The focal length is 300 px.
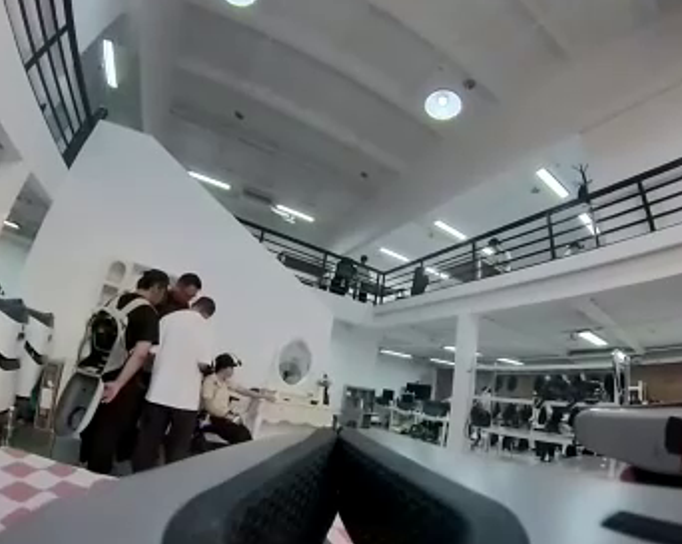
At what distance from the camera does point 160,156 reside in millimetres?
3556

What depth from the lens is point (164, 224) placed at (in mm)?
3368

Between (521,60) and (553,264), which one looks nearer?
(553,264)

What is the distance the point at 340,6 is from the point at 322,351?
5220 mm

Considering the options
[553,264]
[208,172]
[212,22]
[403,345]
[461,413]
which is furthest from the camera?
[208,172]

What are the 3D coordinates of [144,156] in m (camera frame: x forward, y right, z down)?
(3.455, -2.608, -1.567)

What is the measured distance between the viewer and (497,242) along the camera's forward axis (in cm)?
445.6

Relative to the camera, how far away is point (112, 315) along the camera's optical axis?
1638 mm

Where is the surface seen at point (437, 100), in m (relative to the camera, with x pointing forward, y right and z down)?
(3.854, 1.372, -2.422)

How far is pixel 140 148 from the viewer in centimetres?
345.5

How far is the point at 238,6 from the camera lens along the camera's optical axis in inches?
151.96

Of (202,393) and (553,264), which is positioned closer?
(202,393)

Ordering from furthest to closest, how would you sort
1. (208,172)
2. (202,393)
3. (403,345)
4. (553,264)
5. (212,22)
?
(208,172) → (403,345) → (212,22) → (553,264) → (202,393)

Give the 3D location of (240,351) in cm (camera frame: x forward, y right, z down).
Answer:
(343.3, -120.5, 95.9)

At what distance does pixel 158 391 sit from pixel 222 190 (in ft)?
24.656

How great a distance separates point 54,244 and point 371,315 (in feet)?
17.689

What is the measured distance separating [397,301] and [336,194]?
379.5 cm

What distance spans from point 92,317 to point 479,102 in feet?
20.655

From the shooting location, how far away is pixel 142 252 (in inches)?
124.52

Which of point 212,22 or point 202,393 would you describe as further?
point 212,22

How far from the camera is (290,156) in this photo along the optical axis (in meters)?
6.994

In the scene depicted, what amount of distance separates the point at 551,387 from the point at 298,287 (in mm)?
3467

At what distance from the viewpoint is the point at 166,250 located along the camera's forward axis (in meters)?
3.301
